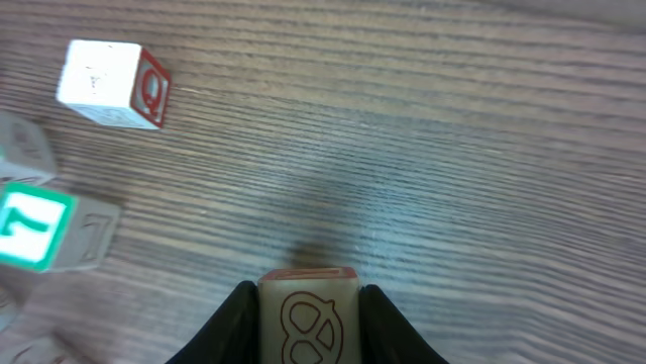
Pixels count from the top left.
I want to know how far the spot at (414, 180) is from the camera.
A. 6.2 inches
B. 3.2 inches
A. 6.2 inches
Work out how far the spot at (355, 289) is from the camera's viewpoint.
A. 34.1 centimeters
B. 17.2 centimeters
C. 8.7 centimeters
C. 8.7 centimeters
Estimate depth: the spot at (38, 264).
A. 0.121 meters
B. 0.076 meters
A. 0.121 meters
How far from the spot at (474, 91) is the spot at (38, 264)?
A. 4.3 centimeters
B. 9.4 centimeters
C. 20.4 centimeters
C. 20.4 centimeters
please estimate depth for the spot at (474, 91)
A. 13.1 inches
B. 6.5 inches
B. 6.5 inches
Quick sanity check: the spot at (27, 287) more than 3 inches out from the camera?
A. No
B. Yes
B. Yes
